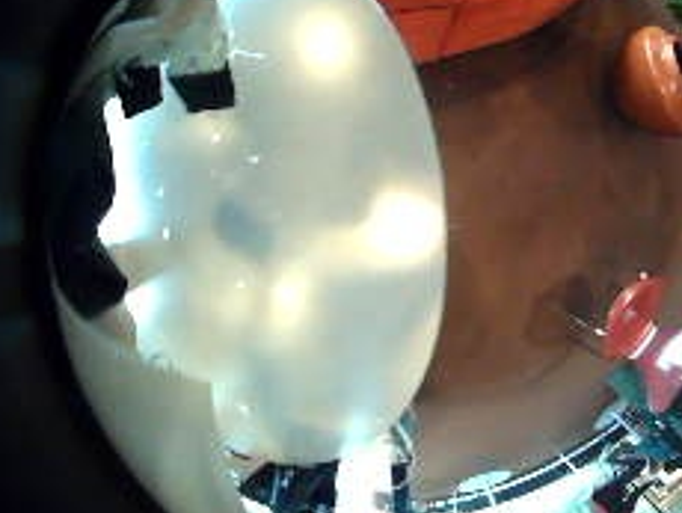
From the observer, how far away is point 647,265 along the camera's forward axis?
0.514 m

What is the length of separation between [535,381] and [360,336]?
1597 mm

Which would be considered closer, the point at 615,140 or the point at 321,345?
the point at 321,345

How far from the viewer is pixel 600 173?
534mm

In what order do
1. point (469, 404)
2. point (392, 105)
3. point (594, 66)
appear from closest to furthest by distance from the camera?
point (392, 105) < point (594, 66) < point (469, 404)

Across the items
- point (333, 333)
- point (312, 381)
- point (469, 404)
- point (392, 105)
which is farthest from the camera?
point (469, 404)

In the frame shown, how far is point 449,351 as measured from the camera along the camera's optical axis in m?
1.054

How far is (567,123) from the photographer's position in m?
0.537

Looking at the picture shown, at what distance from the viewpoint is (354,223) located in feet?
0.654

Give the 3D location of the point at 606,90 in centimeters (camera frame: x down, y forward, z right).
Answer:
(-90.2, 36.2, 129.4)

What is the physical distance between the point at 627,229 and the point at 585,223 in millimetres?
408

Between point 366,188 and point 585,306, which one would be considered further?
point 585,306

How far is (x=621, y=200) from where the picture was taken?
20.27 inches

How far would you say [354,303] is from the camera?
0.222 m

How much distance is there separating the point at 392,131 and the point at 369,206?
2.64 inches

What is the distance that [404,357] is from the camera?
228 millimetres

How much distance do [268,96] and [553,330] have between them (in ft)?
5.057

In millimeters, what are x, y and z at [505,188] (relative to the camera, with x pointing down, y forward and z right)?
(-290, 739, 684)

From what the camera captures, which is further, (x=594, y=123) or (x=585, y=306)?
(x=585, y=306)

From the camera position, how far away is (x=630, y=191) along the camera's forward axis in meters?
0.471

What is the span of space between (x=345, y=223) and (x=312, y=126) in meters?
0.091

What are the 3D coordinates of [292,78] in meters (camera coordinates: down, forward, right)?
(-0.156, 0.180, -0.062)

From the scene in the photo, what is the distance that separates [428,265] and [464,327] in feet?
3.327
